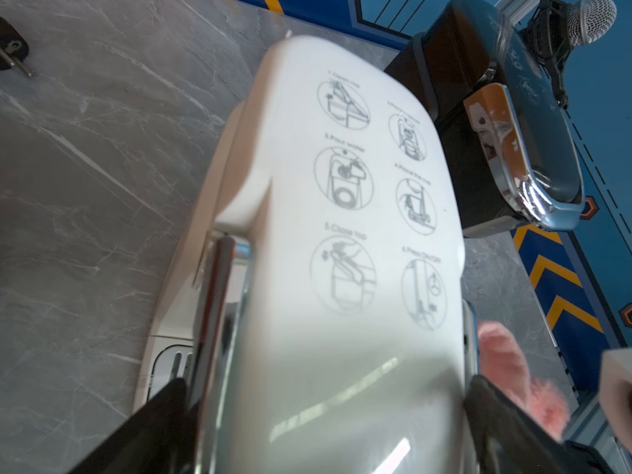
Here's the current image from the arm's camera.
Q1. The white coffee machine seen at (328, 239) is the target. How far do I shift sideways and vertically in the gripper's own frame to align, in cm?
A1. 0.1 cm left; 4.6 cm up

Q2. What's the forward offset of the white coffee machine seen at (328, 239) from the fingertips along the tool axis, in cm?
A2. roughly 1.2 cm

